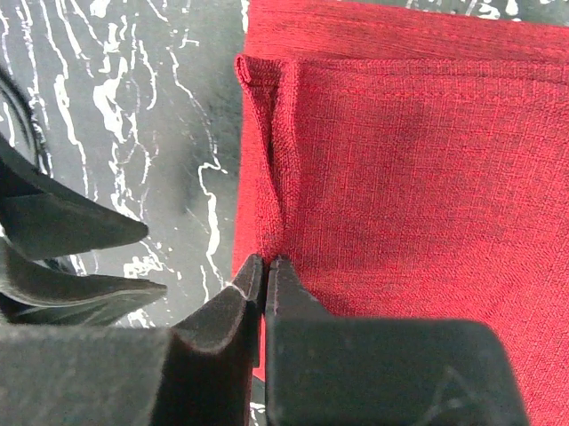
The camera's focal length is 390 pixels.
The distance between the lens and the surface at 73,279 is 18.5 cm.
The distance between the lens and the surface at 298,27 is 16.7 cm.
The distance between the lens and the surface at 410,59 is 14.4 cm.
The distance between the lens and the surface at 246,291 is 10.2 cm.
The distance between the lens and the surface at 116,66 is 24.4 cm.
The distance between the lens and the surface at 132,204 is 29.6 cm.
